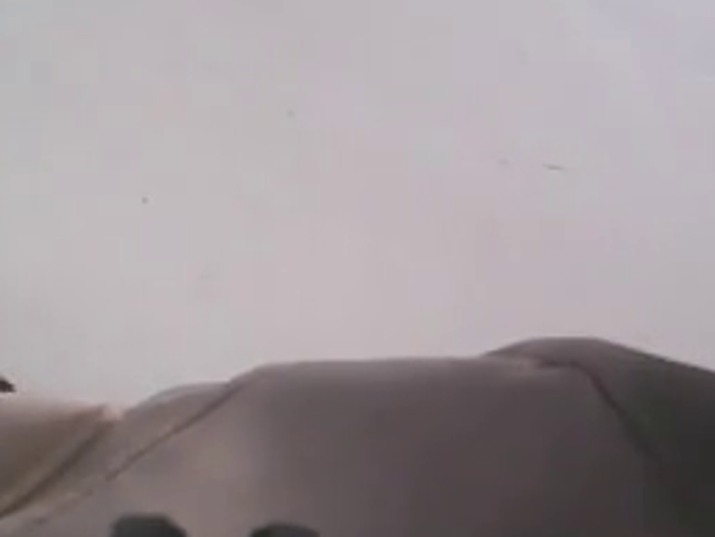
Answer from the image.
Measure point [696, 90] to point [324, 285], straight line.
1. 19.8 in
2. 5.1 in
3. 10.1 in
2
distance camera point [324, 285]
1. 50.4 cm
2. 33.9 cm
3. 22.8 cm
2
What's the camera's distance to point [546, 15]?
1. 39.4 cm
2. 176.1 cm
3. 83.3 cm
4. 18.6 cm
1
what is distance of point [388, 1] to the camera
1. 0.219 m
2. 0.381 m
2
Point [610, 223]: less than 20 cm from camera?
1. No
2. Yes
1
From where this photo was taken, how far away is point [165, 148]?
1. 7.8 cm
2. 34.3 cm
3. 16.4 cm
2
